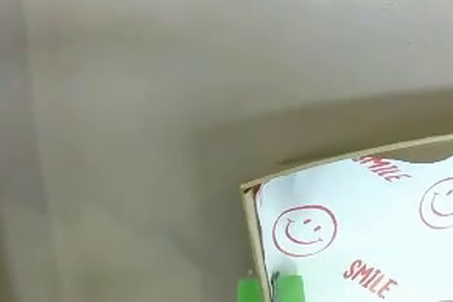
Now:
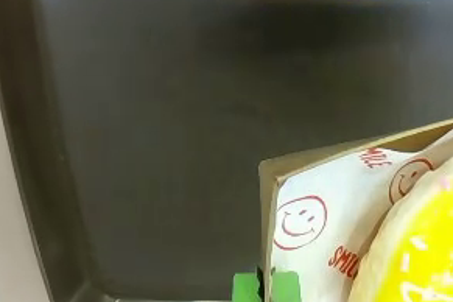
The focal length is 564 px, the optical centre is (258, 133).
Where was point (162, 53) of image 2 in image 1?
out of view
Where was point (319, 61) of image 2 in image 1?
out of view
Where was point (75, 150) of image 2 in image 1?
out of view
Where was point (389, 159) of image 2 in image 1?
moved
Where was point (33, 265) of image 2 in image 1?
out of view
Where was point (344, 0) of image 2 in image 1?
out of view
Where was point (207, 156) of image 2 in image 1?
out of view
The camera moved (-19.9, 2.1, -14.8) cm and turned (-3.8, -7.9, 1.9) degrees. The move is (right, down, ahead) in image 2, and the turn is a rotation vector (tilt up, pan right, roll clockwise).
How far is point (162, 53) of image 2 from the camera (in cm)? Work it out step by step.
In image 1: out of view, so can't triangulate
Depth: about 30.7 cm
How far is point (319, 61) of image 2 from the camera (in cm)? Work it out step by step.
In image 1: out of view, so can't triangulate
Depth: about 30.3 cm
